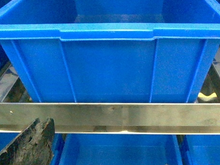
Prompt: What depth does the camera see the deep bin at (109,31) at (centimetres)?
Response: 23.9cm

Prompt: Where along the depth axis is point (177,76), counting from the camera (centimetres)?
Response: 30.1cm

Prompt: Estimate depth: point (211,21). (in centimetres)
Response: 28.8cm

